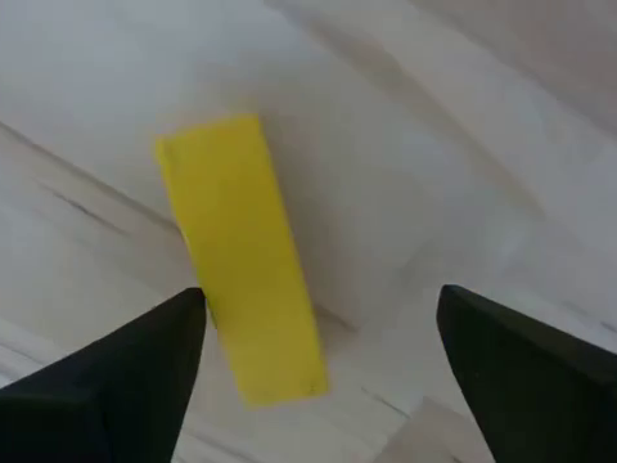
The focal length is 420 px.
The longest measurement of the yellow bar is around 7.6 cm.
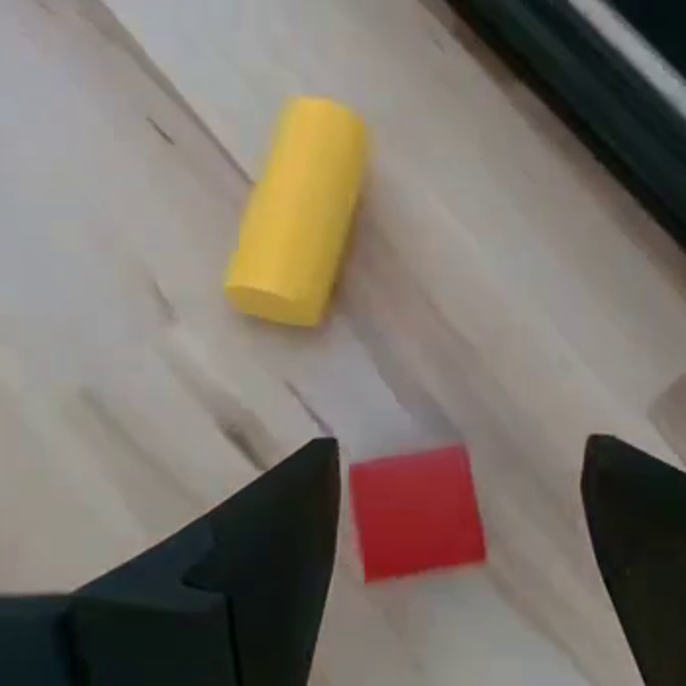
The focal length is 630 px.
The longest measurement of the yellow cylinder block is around 6.2 cm.
